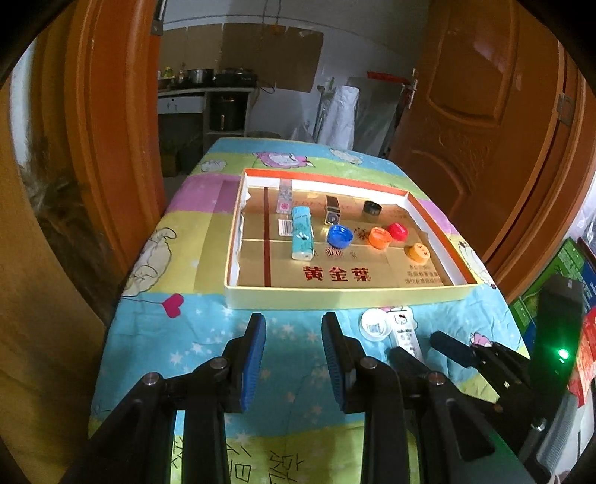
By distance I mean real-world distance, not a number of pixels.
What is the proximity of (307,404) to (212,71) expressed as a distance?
1.988 meters

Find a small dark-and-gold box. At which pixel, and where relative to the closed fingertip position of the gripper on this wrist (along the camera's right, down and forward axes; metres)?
(333, 212), offset (0.048, -0.095, 0.152)

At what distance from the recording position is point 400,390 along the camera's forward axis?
60mm

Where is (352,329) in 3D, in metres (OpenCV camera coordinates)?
(0.052, 0.064, 0.199)

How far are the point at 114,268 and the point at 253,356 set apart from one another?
0.199 meters

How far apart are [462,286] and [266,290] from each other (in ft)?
0.735

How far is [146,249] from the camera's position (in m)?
0.221

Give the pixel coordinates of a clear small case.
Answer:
(284, 194)

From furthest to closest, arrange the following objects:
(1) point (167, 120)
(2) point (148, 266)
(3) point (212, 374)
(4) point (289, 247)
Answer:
(1) point (167, 120), (4) point (289, 247), (2) point (148, 266), (3) point (212, 374)

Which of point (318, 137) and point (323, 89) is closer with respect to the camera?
point (318, 137)

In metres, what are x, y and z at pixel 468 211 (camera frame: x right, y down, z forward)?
(0.586, -0.165, 0.602)

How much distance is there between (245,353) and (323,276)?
0.547 feet

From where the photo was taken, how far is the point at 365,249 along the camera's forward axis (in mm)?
278

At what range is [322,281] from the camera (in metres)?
0.234

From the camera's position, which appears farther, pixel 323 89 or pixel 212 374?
pixel 323 89

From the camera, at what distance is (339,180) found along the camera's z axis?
359 millimetres

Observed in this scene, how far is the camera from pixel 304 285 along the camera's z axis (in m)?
0.227

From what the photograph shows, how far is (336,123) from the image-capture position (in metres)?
1.319

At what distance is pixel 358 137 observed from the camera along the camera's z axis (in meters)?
1.599
